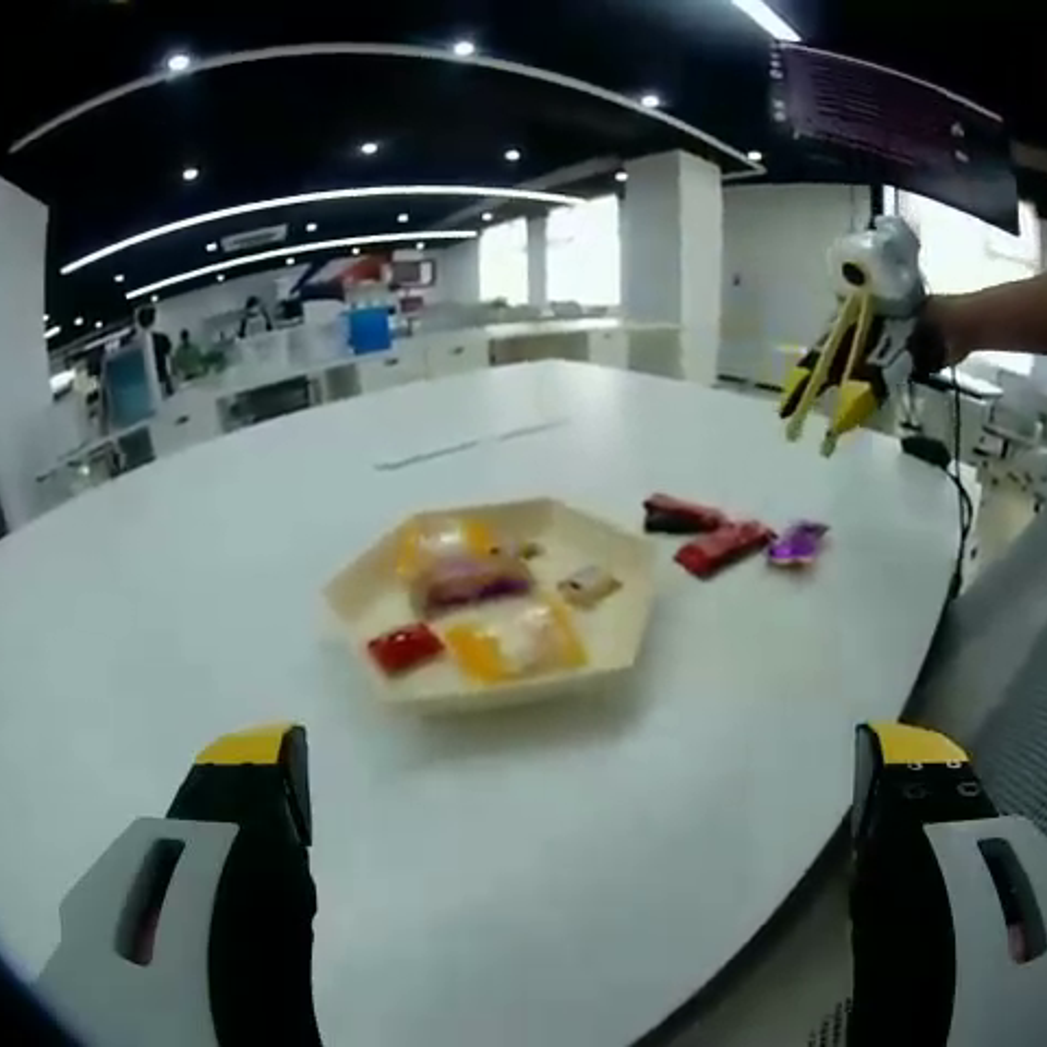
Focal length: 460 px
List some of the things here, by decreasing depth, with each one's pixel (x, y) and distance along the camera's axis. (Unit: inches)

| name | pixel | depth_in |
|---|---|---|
| blue box | [369, 330] | 87.3 |
| red snack bar | [664, 513] | 15.9 |
| purple candy | [801, 544] | 13.6 |
| red snack bar | [705, 557] | 13.3 |
| yellow snack packet | [428, 544] | 12.8 |
| purple candy | [463, 581] | 11.6 |
| beige octagonal tray | [367, 598] | 11.4 |
| red snack bar | [404, 648] | 9.7 |
| yellow snack packet | [528, 638] | 9.5 |

